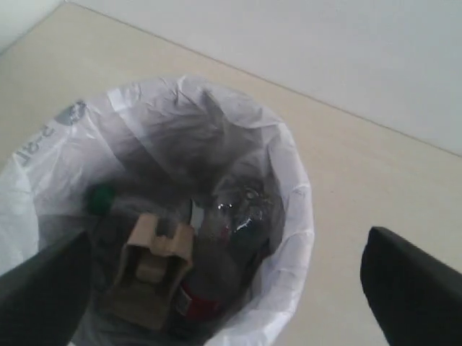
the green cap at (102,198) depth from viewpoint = 380 millimetres
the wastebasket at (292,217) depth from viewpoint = 242 millimetres
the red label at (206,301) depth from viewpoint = 349 millimetres
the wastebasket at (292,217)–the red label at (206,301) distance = 161 millimetres
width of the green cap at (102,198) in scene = 29 millimetres
